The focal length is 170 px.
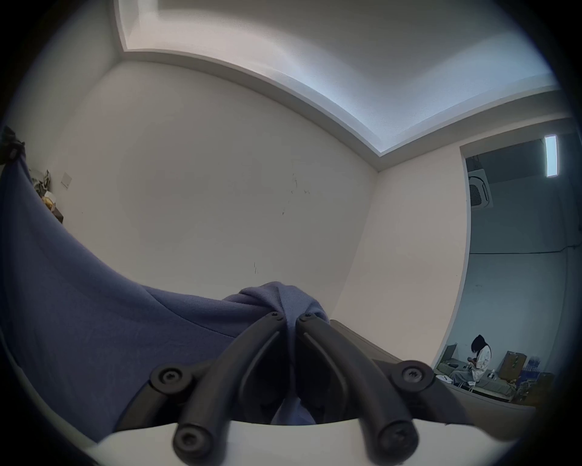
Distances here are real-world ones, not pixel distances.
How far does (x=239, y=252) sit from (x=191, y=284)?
0.36 metres

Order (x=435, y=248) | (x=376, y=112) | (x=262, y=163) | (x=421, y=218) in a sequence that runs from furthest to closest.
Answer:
1. (x=376, y=112)
2. (x=262, y=163)
3. (x=421, y=218)
4. (x=435, y=248)

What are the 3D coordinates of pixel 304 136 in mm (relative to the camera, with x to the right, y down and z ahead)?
(104, -741, 1194)

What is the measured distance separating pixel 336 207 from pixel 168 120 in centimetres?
141.4

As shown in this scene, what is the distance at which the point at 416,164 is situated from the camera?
3.383 feet

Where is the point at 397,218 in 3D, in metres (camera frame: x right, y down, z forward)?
(0.743, -0.103, 1.051)

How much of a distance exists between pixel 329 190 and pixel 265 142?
57.8 cm

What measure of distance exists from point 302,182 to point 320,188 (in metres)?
0.14

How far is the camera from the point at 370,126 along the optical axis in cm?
133.6

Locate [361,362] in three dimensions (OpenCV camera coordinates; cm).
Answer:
(2.8, 5.0, 5.1)

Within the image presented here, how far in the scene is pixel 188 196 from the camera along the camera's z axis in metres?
0.91

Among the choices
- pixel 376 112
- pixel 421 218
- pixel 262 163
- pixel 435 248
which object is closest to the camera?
pixel 435 248

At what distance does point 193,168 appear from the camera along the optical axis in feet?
3.02

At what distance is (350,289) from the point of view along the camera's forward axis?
46.08 inches

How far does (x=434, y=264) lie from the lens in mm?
679

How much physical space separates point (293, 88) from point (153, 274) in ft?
5.53

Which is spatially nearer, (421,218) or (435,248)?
(435,248)

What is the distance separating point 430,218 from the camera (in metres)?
0.80

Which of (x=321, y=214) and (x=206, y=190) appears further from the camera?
(x=321, y=214)

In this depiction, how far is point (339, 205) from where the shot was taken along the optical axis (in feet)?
4.13

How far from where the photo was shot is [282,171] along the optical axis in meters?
1.12

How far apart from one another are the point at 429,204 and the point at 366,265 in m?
0.60

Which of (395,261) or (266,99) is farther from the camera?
(266,99)
